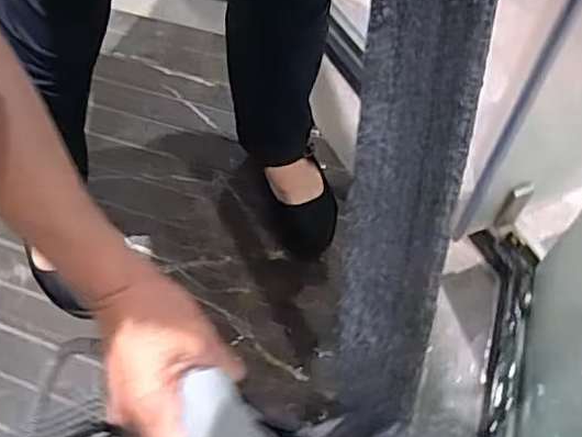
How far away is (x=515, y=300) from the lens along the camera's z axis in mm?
866

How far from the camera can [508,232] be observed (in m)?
0.902

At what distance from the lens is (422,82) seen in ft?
1.661

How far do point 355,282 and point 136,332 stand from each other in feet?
1.061

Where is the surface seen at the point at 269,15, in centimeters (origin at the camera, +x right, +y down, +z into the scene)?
(-2.5, -21.4, 65.5)

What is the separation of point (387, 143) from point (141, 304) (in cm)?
27.1

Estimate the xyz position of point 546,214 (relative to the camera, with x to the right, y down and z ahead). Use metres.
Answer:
(0.348, -0.010, 0.950)

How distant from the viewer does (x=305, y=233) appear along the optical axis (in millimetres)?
907

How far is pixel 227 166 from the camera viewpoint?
96.7 centimetres

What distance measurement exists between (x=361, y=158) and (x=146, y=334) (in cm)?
28.2

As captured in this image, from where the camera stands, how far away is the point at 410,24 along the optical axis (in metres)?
0.491

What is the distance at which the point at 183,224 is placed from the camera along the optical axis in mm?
927

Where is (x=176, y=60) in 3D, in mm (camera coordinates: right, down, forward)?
(-209, -284, 1106)

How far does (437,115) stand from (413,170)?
5.7cm

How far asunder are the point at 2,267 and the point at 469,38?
2.277ft

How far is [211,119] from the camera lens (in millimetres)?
1016

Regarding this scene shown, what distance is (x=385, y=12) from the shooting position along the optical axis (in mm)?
504
